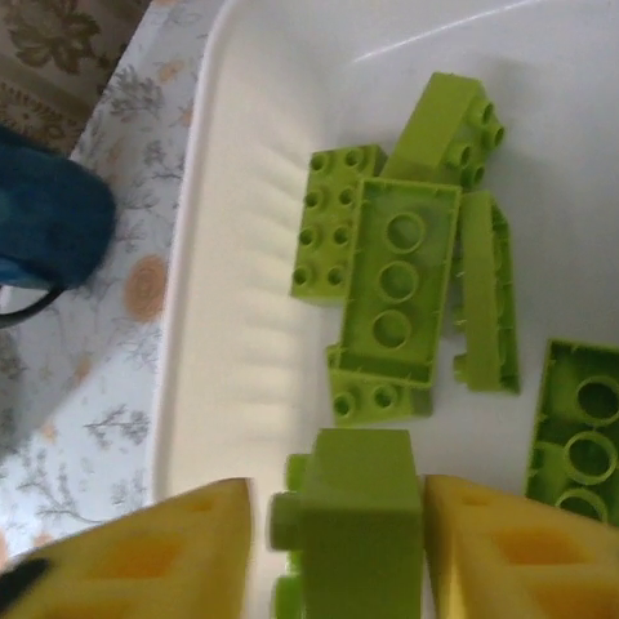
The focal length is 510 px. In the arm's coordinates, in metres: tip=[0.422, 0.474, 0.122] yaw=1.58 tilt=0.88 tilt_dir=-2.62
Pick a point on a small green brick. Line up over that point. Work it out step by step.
Small green brick: at (323, 250)
Where the gripper would land: (337, 500)
Error right in the picture ≈ -0.046 m
Error up in the picture ≈ 0.087 m
Picture right, in the arm's axes = (cos(yaw), sin(yaw)) = (cos(1.58), sin(1.58)) = (-0.009, 1.000)
Picture up, in the arm's axes = (-sin(yaw), cos(yaw)) = (-1.000, -0.009)
Move = error right × picture right + error up × picture up = -0.046 × (-0.009, 1.000) + 0.087 × (-1.000, -0.009) = (-0.087, -0.047) m
Goal = tip + move = (0.422, 0.474) + (-0.087, -0.047) = (0.335, 0.427) m
Distance to move = √((-0.087)² + (-0.047)²) = 0.099 m
Already lined up (within 0.02 m)? 0.099 ≥ 0.02, so no
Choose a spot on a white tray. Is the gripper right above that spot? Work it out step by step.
White tray: at (599, 183)
Where the gripper would land: (337, 500)
Error right in the picture ≈ 0.053 m
Error up in the picture ≈ 0.097 m
Picture right, in the arm's axes = (cos(yaw), sin(yaw)) = (cos(1.58), sin(1.58)) = (-0.009, 1.000)
Picture up, in the arm's axes = (-sin(yaw), cos(yaw)) = (-1.000, -0.009)
Move = error right × picture right + error up × picture up = 0.053 × (-0.009, 1.000) + 0.097 × (-1.000, -0.009) = (-0.097, 0.052) m
Goal = tip + move = (0.422, 0.474) + (-0.097, 0.052) = (0.325, 0.526) m
Distance to move = √((-0.097)² + 0.052²) = 0.110 m
Lined up (within 0.02 m)? 0.110 ≥ 0.02, so no
